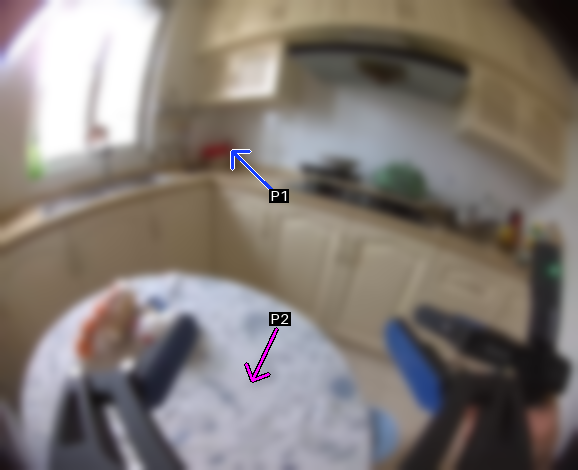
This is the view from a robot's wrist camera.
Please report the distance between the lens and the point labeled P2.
278 millimetres

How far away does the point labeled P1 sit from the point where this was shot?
1777 millimetres

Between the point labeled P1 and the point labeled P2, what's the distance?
1887 millimetres

